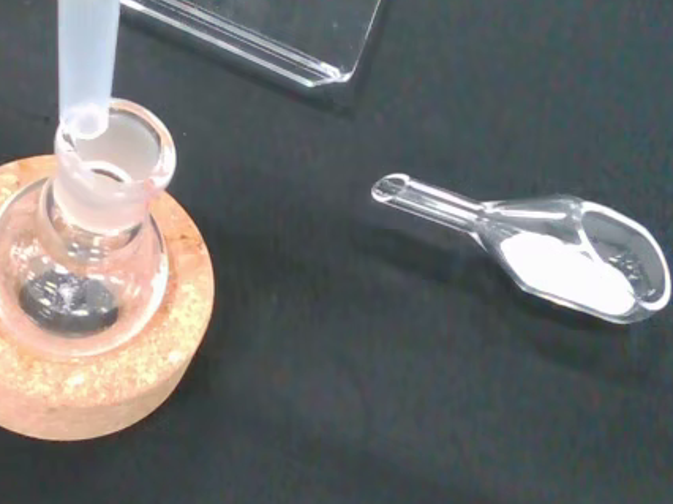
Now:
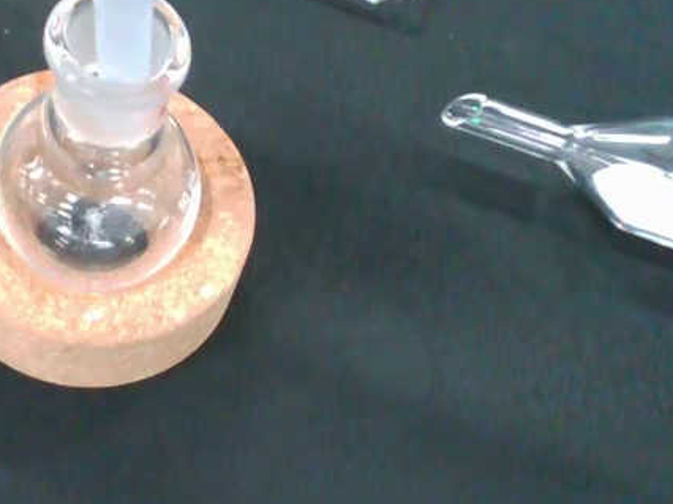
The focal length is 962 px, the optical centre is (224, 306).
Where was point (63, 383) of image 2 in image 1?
[44, 437]
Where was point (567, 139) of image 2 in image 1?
[479, 214]
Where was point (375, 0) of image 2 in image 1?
[311, 85]
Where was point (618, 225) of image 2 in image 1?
[522, 287]
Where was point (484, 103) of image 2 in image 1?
[407, 182]
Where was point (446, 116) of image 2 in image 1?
[375, 192]
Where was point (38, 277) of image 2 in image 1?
[25, 345]
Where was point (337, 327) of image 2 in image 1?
[283, 382]
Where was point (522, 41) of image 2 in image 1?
[439, 121]
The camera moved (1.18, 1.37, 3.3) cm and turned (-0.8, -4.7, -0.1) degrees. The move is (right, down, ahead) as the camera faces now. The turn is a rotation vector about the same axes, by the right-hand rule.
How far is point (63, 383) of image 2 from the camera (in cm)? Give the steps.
In image 1: (44, 437)
Lens distortion: small
Without the rotation = (44, 437) rotated by (0.8, 4.7, 0.1) degrees = (125, 422)
Disparity in x = 125 - 63 = 62 px
Pixels from centre = 125 - 224 = -99 px
Depth = (focal length × move right - pixels from centre × move ahead) / disparity = (962 × 1.18 - (-99) × 3.3) / 62 = (1135.16 - (-326.7)) / 62 = 1461.86 / 62 = 23.6 cm
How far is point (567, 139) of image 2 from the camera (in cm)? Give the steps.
In image 1: (479, 214)
Lens distortion: small
Without the rotation = (479, 214) rotated by (0.8, 4.7, 0.1) degrees = (566, 198)
Disparity in y = 198 - 139 = 59 px
Pixels from centre = 198 - 306 = -108 px
Depth = (focal length × move down - pixels from centre × move ahead) / disparity = (962 × 1.37 - (-108) × 3.3) / 59 = (1317.94 - (-356.4)) / 59 = 1674.34 / 59 = 28.4 cm
